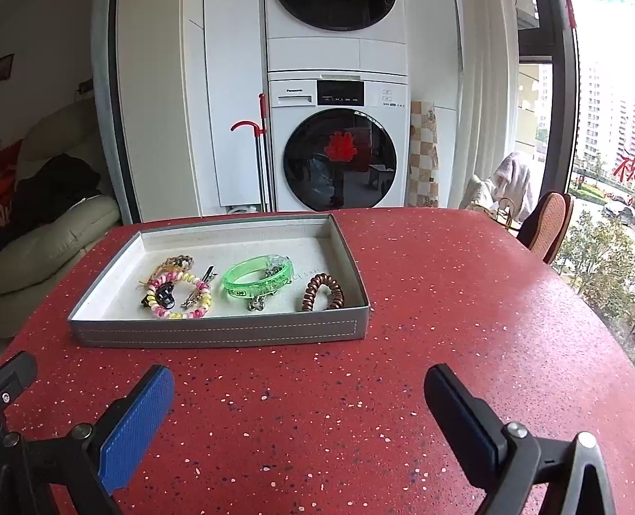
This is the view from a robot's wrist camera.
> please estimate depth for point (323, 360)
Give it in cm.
23 cm
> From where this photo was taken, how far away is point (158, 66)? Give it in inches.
29 in
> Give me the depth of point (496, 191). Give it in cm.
79 cm
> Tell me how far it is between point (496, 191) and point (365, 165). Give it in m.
0.61 m
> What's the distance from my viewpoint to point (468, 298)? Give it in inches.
12 in
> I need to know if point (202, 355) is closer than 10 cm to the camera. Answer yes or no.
no
